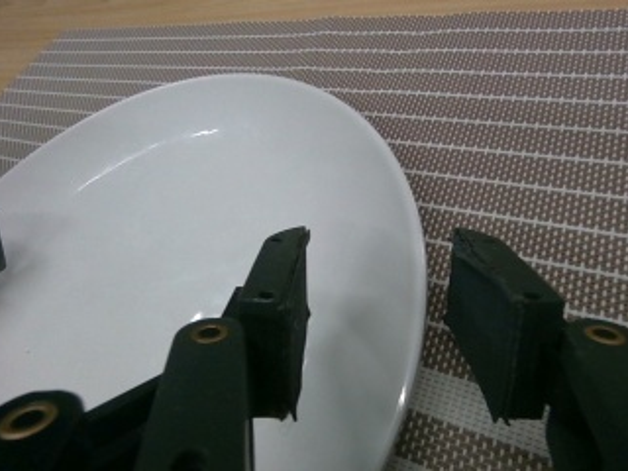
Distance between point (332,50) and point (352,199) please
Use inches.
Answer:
Around 4.4 in, point to point.
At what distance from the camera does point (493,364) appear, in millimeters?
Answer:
It's roughly 74 mm from the lens.
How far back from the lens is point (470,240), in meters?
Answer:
Somewhere near 0.087 m.
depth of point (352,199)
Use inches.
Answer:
The depth is 4.6 in.
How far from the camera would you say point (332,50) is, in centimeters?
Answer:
19.9 cm from the camera.
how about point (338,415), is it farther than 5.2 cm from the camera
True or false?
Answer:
true
